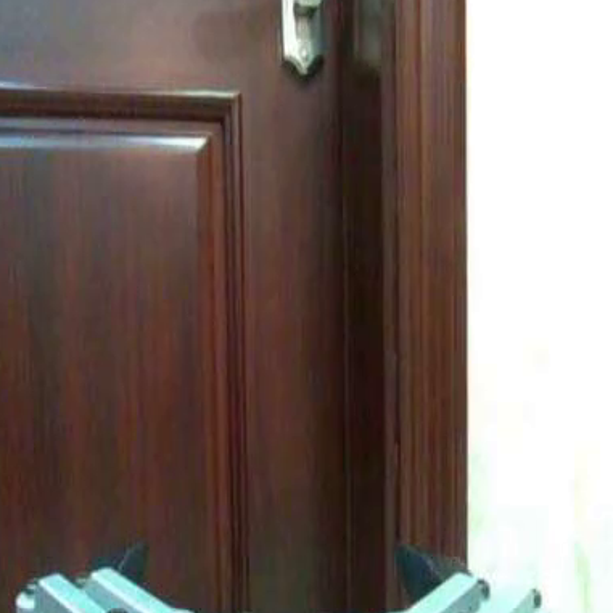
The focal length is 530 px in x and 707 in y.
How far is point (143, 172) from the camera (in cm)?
53.6
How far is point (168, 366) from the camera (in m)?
0.548
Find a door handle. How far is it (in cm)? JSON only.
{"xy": [295, 47], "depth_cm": 55.0}
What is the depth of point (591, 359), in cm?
53.0
